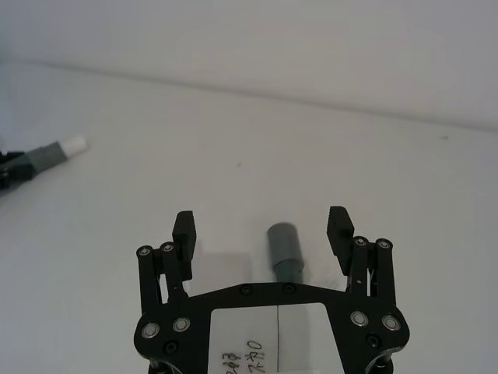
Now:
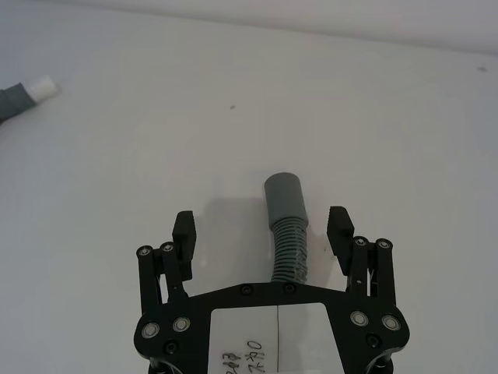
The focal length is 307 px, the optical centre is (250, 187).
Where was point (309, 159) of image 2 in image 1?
[302, 217]
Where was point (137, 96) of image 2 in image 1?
[155, 156]
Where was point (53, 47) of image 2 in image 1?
[83, 110]
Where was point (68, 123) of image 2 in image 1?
[93, 177]
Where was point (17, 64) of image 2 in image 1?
[52, 124]
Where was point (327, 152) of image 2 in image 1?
[317, 212]
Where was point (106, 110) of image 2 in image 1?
[127, 167]
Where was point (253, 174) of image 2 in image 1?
[254, 229]
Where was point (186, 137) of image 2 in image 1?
[197, 194]
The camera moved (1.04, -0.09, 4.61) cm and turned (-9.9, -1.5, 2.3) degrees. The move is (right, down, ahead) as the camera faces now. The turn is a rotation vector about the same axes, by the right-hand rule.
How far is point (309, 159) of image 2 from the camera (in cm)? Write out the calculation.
In image 1: (302, 217)
Lens distortion: small
With the camera's turn undone = (302, 217) rotated by (9.9, 1.5, -2.3) degrees = (310, 162)
Shift in y = 162 - 159 = 3 px, too small to triangulate
Depth ≈ 27.5 cm
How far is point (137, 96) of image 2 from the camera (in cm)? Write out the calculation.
In image 1: (155, 156)
Lens distortion: small
With the camera's turn undone = (155, 156) rotated by (9.9, 1.5, -2.3) degrees = (159, 105)
Shift in x = 159 - 137 = 22 px
Pixels from centre = 159 - 250 = -91 px
Depth = (focal length · move right - pixels from centre · move ahead) / shift = (307 · 1.04 - (-91) · 4.61) / 22 = (319.28 - (-419.51)) / 22 = 738.79 / 22 = 33.6 cm
